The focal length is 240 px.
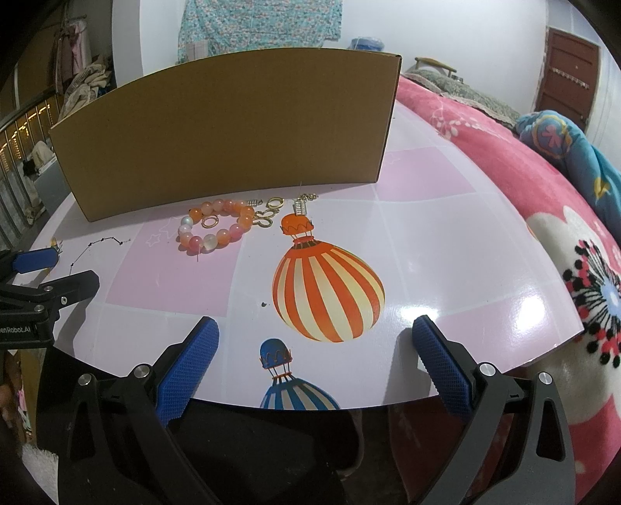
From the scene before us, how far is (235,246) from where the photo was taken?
14.2cm

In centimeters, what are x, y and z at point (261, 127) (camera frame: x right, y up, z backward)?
(-3.8, 8.7, -14.3)

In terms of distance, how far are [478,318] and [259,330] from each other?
0.117 m

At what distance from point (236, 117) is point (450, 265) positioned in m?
0.168

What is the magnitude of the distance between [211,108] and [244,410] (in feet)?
0.563

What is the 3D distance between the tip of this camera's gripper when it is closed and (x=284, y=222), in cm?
6.8

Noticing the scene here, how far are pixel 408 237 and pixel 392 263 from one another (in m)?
0.027

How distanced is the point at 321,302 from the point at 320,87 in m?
0.132

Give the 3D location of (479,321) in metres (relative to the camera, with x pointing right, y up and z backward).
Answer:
(0.088, -0.036, -0.105)

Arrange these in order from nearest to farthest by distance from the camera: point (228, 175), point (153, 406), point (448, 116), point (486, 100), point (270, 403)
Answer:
1. point (153, 406)
2. point (270, 403)
3. point (228, 175)
4. point (448, 116)
5. point (486, 100)

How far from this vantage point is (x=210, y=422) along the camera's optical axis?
7.7 centimetres

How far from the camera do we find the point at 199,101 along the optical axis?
117mm

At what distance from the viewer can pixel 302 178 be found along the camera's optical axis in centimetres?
18.3

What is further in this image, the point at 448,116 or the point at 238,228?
the point at 448,116

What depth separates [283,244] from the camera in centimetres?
14.4

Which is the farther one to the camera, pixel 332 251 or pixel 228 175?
pixel 228 175

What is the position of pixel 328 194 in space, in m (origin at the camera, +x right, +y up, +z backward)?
(0.008, 0.047, -0.180)

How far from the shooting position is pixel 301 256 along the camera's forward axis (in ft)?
0.453

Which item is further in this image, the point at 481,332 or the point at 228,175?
the point at 228,175

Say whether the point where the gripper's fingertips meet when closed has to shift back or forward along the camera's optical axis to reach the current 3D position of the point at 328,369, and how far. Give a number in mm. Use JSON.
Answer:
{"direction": "back", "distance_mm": 32}

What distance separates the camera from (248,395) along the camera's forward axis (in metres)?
0.088

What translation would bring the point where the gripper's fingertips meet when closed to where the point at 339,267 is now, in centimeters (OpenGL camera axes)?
(1.1, 3.0, -0.3)

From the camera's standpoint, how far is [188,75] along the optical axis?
0.100 meters

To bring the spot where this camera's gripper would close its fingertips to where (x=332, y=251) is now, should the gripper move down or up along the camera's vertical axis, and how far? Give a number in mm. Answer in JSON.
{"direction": "up", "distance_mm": 39}

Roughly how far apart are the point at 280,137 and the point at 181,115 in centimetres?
7.3

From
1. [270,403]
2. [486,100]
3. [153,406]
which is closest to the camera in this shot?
[153,406]

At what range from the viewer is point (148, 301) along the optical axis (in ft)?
0.370
